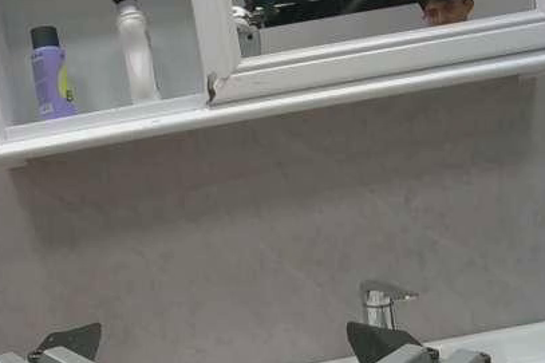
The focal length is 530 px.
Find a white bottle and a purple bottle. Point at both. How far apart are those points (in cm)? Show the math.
White bottle: at (131, 18), depth ≈ 66.8 cm
Purple bottle: at (54, 94), depth ≈ 66.3 cm
Offset across the image ≈ 13.8 cm
Depth offset = 66.8 − 66.3 = 0.5 cm
Straight-line distance = √(offset across the image² + depth offset²) = √(13.8² + 0.5²) = 13.8 cm
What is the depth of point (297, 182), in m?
0.77
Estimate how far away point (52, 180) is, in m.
0.76
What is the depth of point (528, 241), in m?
0.78
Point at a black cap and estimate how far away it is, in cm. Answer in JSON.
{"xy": [44, 36], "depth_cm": 66.2}
